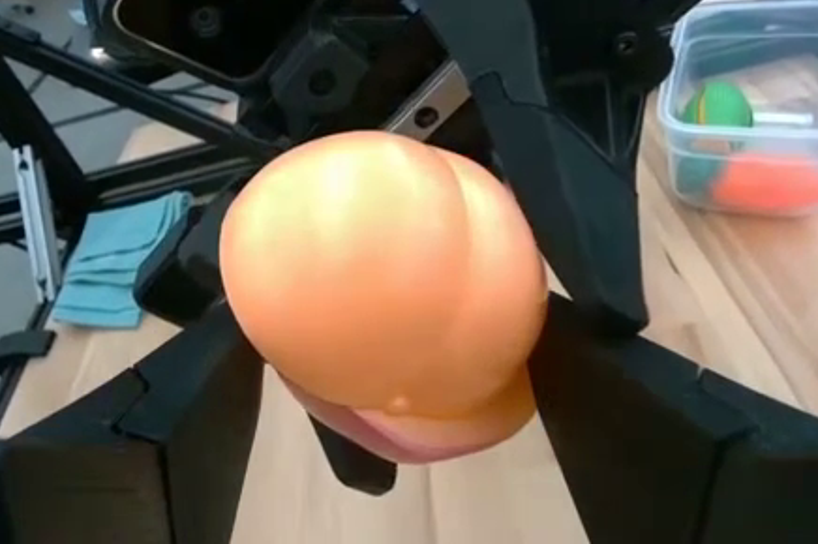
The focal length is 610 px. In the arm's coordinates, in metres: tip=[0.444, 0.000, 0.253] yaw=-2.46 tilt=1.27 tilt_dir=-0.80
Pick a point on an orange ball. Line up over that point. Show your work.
Orange ball: pixel (383, 265)
Where the gripper would land: (407, 315)
Gap right in the image: about 0.002 m
Gap up in the image: about -0.017 m (measured parallel to the ground, though from here the point appears above the landing spot)
Image right, in the arm's axes = (cos(yaw), sin(yaw)) = (cos(-2.46), sin(-2.46)) = (-0.777, -0.630)
Image up, in the arm's axes = (-sin(yaw), cos(yaw)) = (0.630, -0.777)
Move = gap right * image right + gap up * image up = 0.002 * (-0.777, -0.630) + (-0.017) * (0.630, -0.777) = (-0.012, 0.012) m
Target = tip + move = (0.444, 0.000) + (-0.012, 0.012) = (0.432, 0.012) m
Length of the move = sqrt((-0.012)^2 + 0.012^2) = 0.017 m
Lined up to begin with (within 0.02 m)? 0.017 < 0.02, so yes
